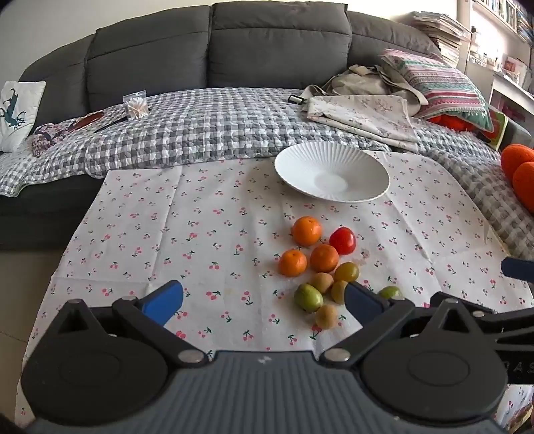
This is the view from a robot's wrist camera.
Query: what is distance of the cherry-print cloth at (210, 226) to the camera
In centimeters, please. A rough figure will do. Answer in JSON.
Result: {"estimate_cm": 38}
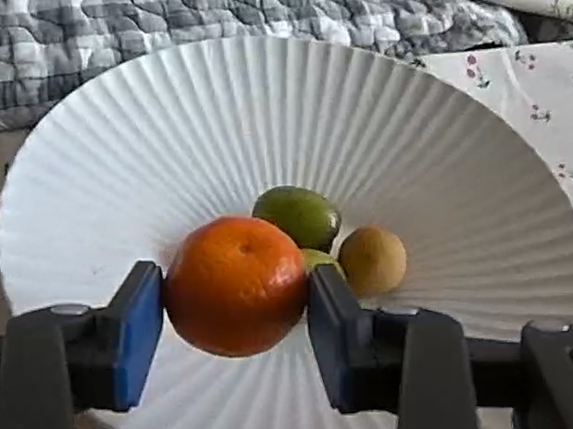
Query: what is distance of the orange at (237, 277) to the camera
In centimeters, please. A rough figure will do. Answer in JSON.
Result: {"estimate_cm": 14}
